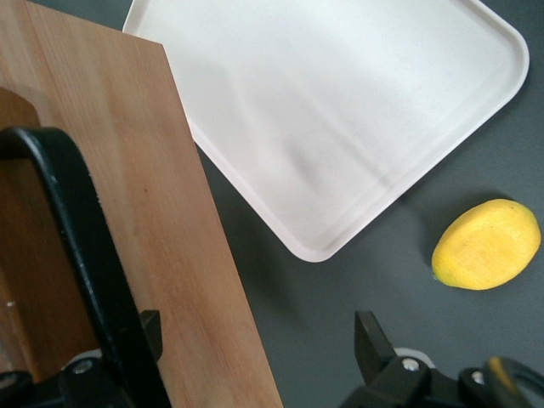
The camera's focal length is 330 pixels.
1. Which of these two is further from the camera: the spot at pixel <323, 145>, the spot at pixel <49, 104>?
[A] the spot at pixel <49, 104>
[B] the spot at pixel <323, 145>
B
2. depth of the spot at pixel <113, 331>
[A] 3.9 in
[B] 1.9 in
A
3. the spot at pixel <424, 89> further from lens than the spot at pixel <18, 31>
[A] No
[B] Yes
B
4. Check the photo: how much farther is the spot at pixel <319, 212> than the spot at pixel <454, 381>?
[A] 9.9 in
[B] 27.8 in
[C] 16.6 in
A
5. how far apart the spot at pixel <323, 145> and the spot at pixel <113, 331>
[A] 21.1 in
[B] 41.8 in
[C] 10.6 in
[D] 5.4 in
C
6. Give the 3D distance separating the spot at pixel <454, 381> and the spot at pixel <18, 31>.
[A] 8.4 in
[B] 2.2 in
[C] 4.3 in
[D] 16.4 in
A
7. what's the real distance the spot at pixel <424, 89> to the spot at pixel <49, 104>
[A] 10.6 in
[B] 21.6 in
A
